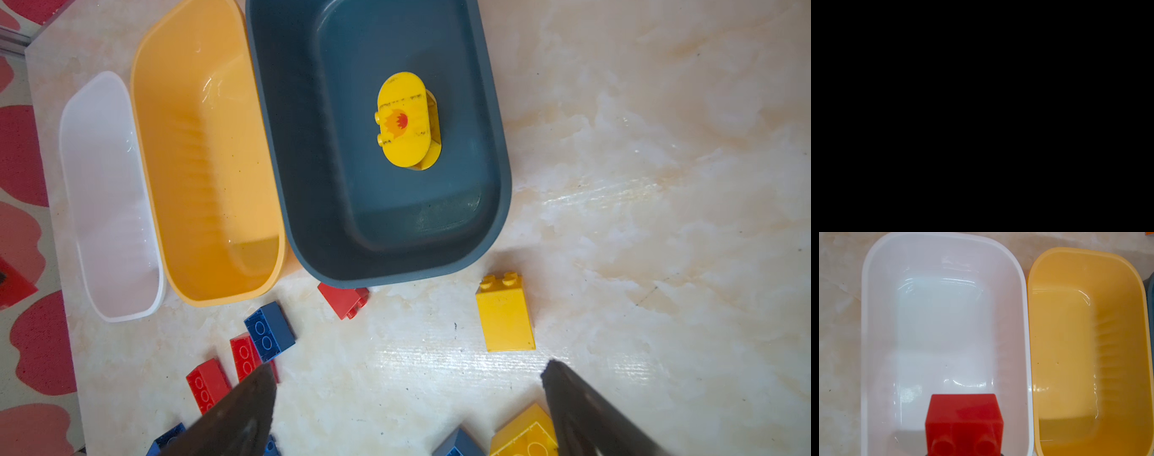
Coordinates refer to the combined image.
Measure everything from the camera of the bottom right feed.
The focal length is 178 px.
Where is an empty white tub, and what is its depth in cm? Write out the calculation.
Pixel: (877, 343)
Edge pixels: (861, 367), (1030, 364)
Size in pixels = √((1030 - 861)² + (367 - 364)²) = 169 px
Actual size ≈ 16.2 cm
Depth = focal length × actual size / size in pixels = 178 × 16.2 / 169 = 17.1 cm
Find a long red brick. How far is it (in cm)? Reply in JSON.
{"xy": [964, 423], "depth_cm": 6.7}
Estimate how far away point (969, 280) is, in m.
0.239
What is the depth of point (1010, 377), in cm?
21.8
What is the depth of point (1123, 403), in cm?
24.5
